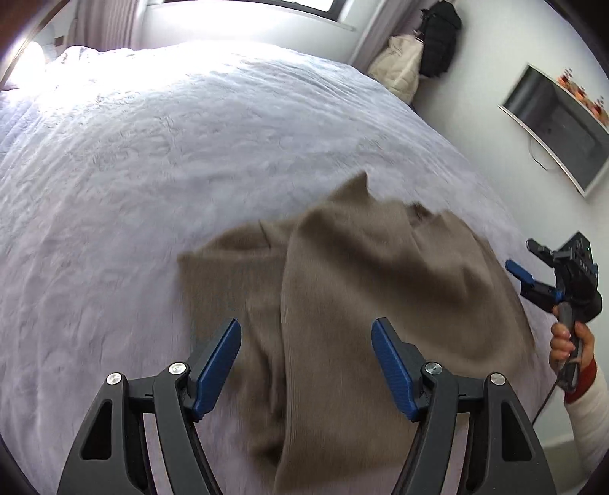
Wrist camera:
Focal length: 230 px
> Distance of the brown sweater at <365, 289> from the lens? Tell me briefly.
The distance from the camera to the brown sweater at <365, 289> is 0.193 m.
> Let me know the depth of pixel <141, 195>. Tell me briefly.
Pixel <141, 195> is at a depth of 0.202 m.
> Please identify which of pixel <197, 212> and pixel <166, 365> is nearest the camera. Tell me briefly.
Checking pixel <197, 212> against pixel <166, 365>, the one with less depth is pixel <166, 365>.
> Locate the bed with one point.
<152, 171>
